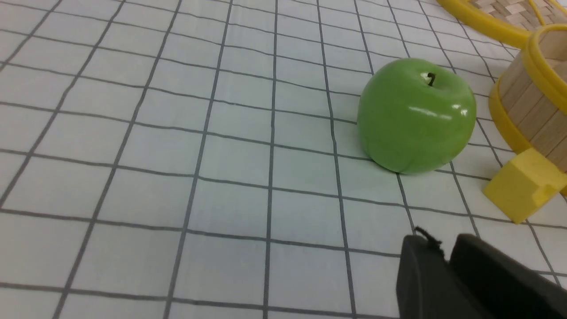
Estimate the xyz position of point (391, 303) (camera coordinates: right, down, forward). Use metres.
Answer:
(0.059, 0.077, 0.224)

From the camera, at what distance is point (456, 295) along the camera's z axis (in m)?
0.086

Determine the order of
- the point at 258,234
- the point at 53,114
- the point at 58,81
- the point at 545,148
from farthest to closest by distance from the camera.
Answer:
the point at 545,148
the point at 58,81
the point at 53,114
the point at 258,234

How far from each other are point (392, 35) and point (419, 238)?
386mm

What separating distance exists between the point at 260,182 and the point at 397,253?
0.097 metres

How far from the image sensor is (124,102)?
285 millimetres

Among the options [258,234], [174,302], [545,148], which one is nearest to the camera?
[174,302]

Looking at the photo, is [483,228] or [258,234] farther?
[483,228]

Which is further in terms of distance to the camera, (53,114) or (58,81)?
(58,81)

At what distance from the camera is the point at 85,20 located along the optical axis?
340 millimetres

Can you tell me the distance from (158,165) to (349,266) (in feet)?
0.435

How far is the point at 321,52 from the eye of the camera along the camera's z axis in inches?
15.39

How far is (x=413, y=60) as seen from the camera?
280 millimetres

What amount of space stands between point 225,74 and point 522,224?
254 millimetres

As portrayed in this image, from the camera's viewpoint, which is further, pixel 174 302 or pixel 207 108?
pixel 207 108

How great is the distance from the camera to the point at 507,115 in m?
0.360

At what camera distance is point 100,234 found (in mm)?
213

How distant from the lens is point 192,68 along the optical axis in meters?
0.328

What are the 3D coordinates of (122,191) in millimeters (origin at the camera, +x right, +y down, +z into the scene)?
(-95, 16, 234)

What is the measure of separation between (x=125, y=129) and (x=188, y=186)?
6.3 centimetres

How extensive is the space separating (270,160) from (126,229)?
0.103m

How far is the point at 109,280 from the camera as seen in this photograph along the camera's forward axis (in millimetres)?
198

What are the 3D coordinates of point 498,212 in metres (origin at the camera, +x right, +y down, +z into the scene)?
(0.155, 0.035, 0.293)
